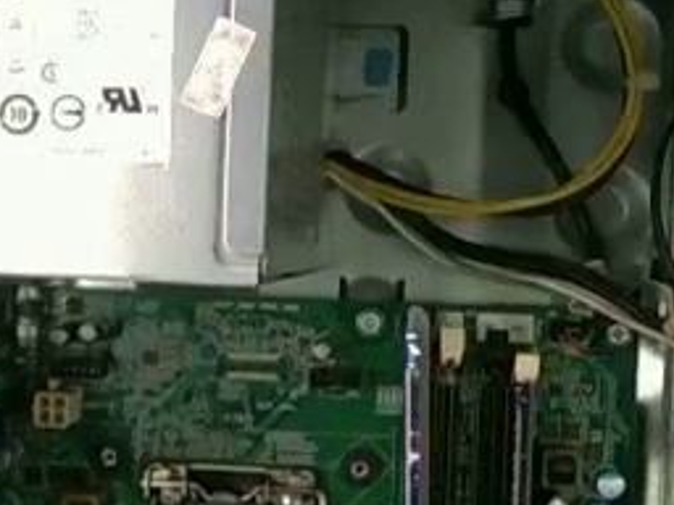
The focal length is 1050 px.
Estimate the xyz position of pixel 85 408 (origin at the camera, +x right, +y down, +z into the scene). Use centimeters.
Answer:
(-7.5, 4.7, 31.2)

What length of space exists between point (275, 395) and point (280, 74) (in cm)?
14.9

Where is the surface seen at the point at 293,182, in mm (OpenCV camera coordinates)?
(-8, -14, 208)

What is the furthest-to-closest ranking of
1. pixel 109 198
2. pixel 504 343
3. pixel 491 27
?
pixel 491 27
pixel 504 343
pixel 109 198

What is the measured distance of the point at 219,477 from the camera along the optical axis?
0.308 metres

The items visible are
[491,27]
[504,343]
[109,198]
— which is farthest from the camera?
[491,27]

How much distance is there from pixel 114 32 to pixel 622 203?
0.627ft

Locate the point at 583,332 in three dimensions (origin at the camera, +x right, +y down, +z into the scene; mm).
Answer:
(71, 23, 300)

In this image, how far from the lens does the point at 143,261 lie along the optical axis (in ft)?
0.555

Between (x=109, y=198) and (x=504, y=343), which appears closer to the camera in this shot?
(x=109, y=198)

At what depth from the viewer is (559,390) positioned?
0.304 metres

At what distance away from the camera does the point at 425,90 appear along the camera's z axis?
12.49 inches

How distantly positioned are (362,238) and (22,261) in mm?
159

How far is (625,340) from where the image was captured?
0.987 ft

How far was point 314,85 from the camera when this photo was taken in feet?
0.814

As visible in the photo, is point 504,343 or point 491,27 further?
point 491,27

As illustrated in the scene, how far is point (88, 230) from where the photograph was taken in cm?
16.9

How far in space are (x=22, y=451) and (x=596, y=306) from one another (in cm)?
17.4

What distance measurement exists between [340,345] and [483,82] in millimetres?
90

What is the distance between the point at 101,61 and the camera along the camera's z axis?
0.554 ft

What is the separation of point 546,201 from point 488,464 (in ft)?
0.257

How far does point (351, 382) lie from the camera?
30.6 cm
